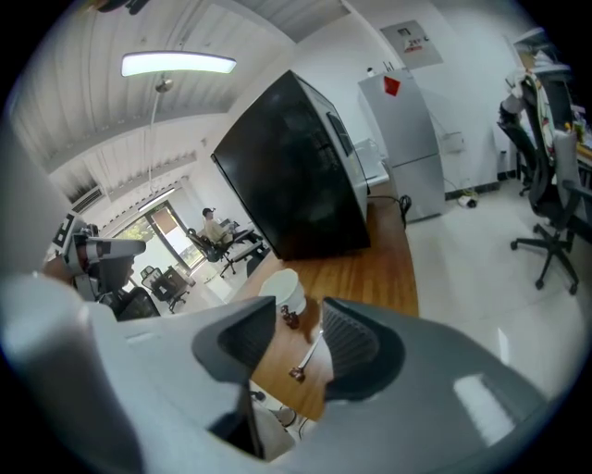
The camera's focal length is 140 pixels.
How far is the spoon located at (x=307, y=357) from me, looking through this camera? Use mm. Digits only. 214
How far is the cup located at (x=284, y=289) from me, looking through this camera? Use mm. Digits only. 336
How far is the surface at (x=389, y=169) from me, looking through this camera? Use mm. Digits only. 1110
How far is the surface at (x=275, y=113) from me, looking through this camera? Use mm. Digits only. 245
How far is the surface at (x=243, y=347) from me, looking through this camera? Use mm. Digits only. 61
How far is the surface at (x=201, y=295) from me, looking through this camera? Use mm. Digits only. 2472
